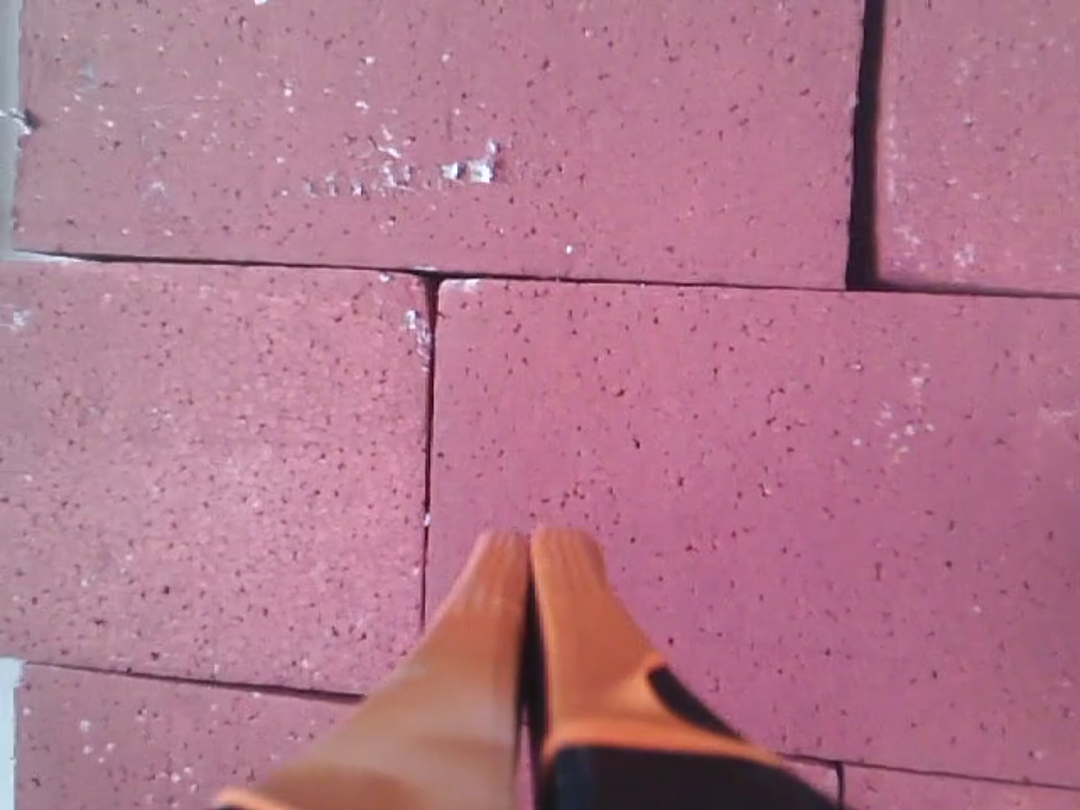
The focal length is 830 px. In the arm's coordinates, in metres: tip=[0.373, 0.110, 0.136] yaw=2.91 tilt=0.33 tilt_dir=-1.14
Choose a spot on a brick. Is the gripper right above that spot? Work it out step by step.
Brick: pixel (211, 426)
Going straight down, the gripper lands at: (608, 454)
Gap right in the picture ~ -0.114 m
Gap up in the picture ~ 0.002 m
Picture right, in the arm's axes = (cos(yaw), sin(yaw)) = (cos(2.91), sin(2.91)) = (-0.973, 0.230)
Picture up, in the arm's axes = (-sin(yaw), cos(yaw)) = (-0.230, -0.973)
Move = gap right * picture right + gap up * picture up = -0.114 * (-0.973, 0.230) + 0.002 * (-0.230, -0.973) = (0.110, -0.028) m
New position = tip + move = (0.373, 0.110) + (0.110, -0.028) = (0.483, 0.082) m
Distance to move = sqrt(0.110**2 + (-0.028)**2) = 0.114 m
Lined up (within 0.02 m)? 0.114 >= 0.02, so no
